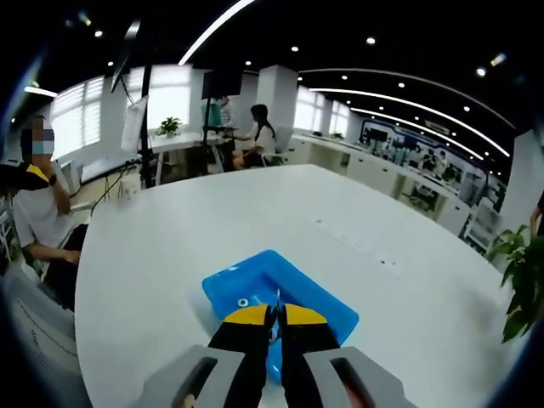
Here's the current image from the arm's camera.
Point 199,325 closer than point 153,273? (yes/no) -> yes
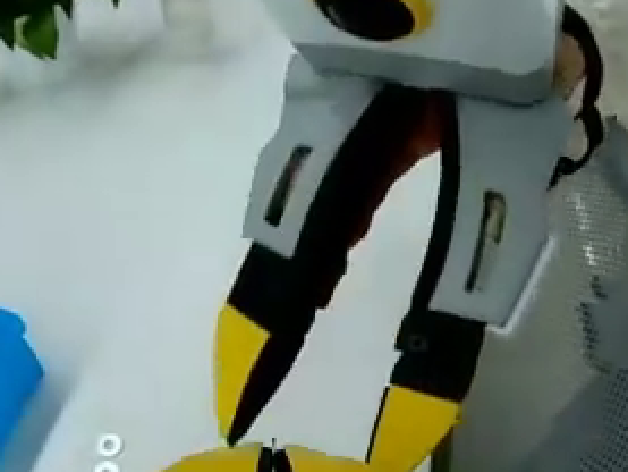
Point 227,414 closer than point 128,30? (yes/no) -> yes
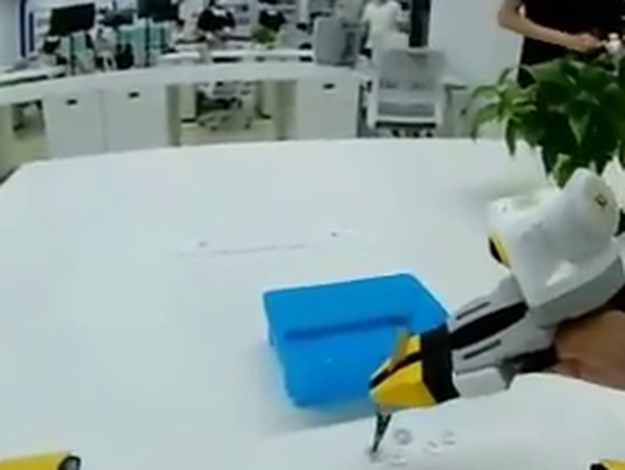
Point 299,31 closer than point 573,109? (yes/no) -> no
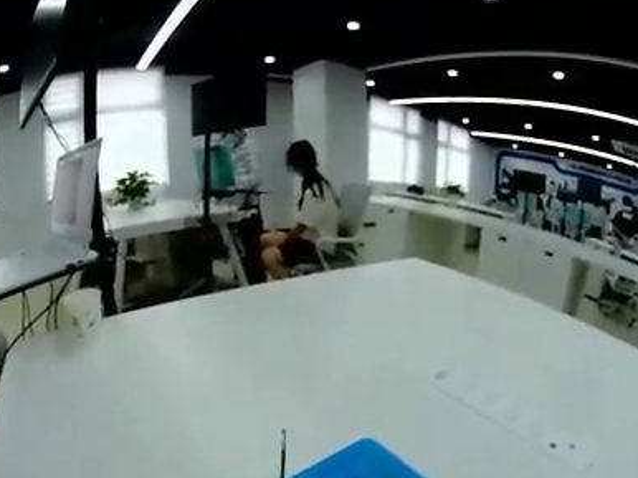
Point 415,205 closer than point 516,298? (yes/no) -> no
